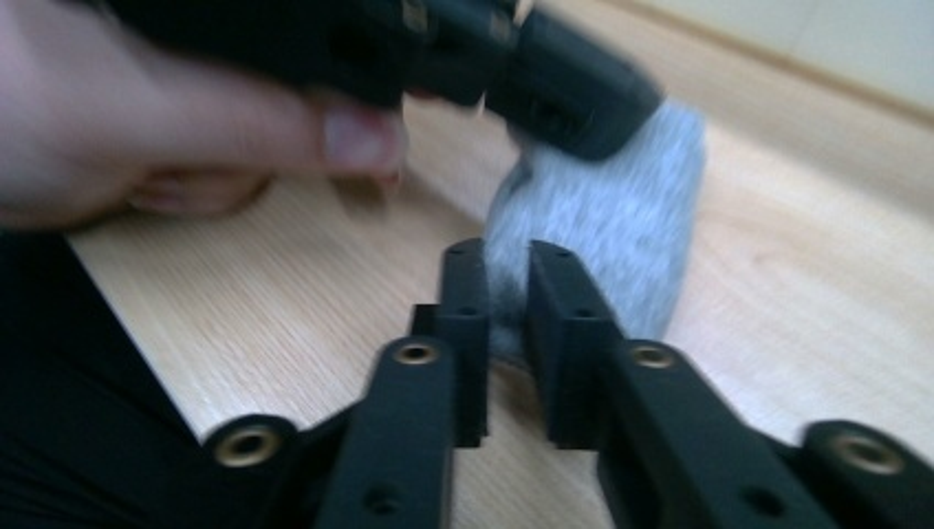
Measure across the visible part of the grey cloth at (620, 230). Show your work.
Real size ≈ 4.4 cm
Opposite edges: (488, 240), (693, 225)
Size in pixels = √((693 − 488)² + (240 − 225)²) = 206 px
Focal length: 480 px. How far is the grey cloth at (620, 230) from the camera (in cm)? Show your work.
Depth = focal length × real size ÷ size in pixels = 480 × 4.4 ÷ 206 = 10.3 cm
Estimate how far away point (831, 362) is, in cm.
11.7
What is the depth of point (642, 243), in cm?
9.8
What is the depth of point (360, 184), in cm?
16.0
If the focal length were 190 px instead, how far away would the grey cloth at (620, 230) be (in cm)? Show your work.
Depth = focal length × real size ÷ size in pixels = 190 × 4.4 ÷ 206 = 4.1 cm
